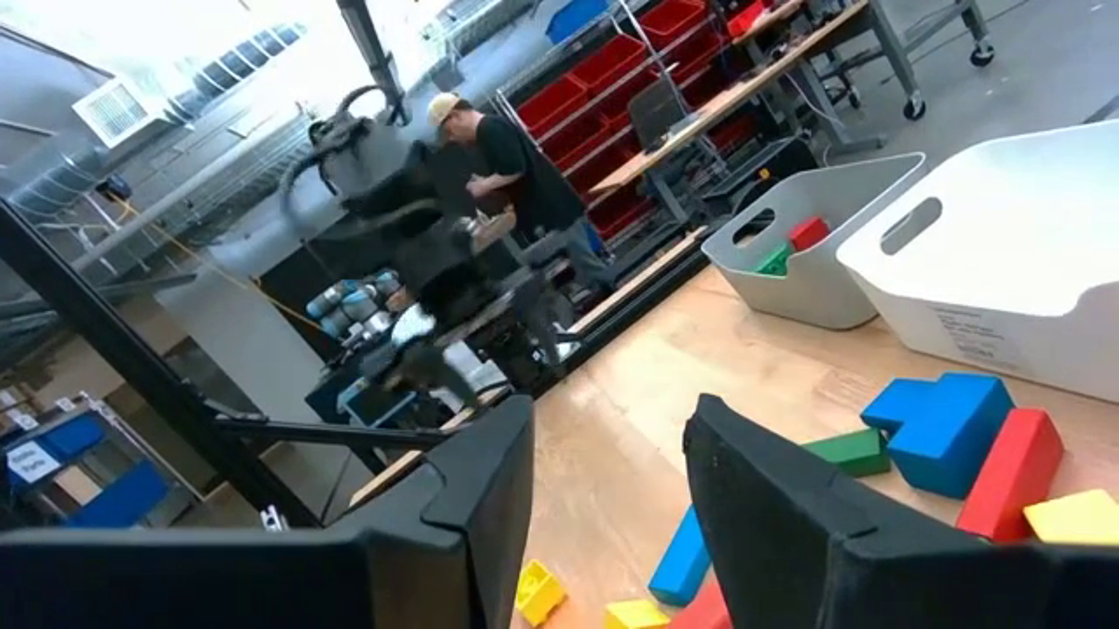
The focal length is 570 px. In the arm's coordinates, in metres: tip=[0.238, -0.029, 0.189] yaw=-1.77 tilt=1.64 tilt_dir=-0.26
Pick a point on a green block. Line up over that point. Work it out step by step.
Green block: at (852, 451)
Where the gripper would land: below the picture
Gap right in the picture: about 0.056 m
Gap up in the picture: about 0.200 m
Picture right, in the arm's axes = (cos(yaw), sin(yaw)) = (cos(-1.77), sin(-1.77)) = (-0.198, -0.980)
Picture up, in the arm's axes = (-sin(yaw), cos(yaw)) = (0.980, -0.198)
Move = gap right * picture right + gap up * picture up = 0.056 * (-0.198, -0.980) + 0.200 * (0.980, -0.198) = (0.185, -0.094) m
New position = tip + move = (0.238, -0.029) + (0.185, -0.094) = (0.423, -0.123) m
Length of the move = sqrt(0.185^2 + (-0.094)^2) = 0.208 m
Lined up already (within 0.02 m)? 0.208 >= 0.02, so no
